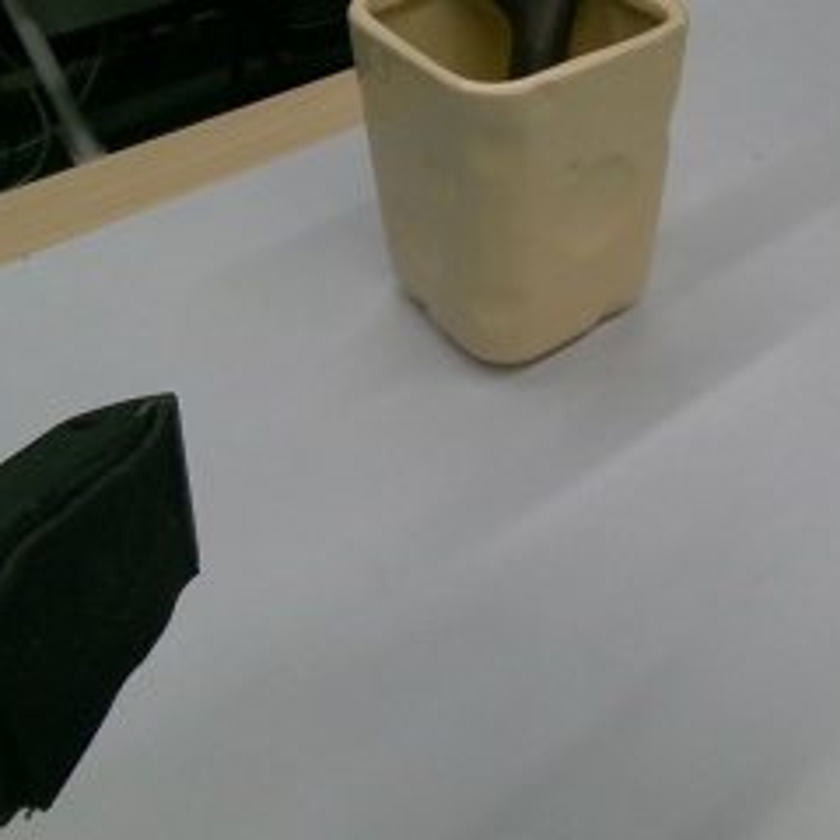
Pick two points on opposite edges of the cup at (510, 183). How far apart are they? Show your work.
True size ≈ 9.6 cm
Endpoints: (376, 183), (663, 183)
Size in pixels = 663 - 376 = 287 px
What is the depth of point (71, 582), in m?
0.07
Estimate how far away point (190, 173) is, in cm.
40.4
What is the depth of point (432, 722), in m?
0.20
